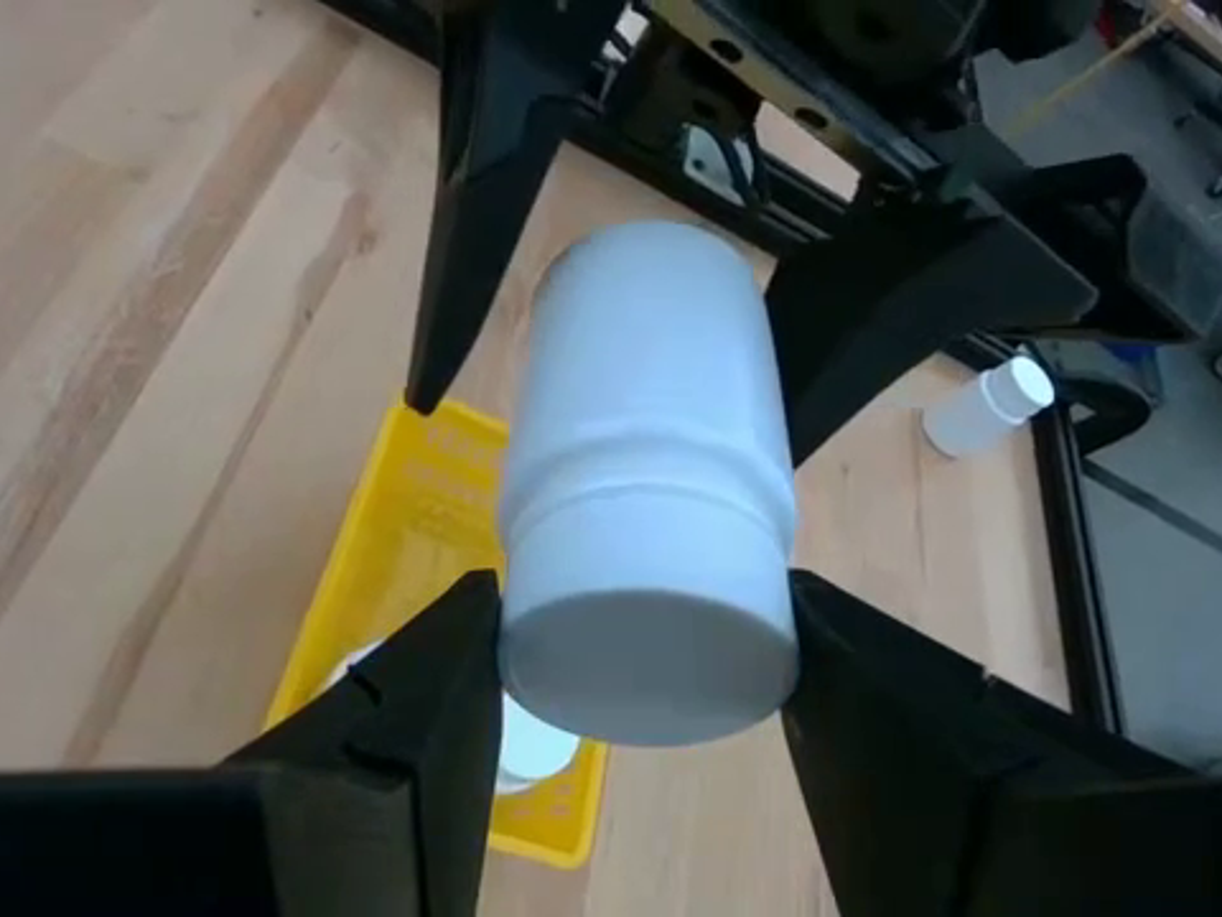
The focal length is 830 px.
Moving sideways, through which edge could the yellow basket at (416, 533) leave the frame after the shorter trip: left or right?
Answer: left
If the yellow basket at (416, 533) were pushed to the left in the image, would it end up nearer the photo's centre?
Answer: no
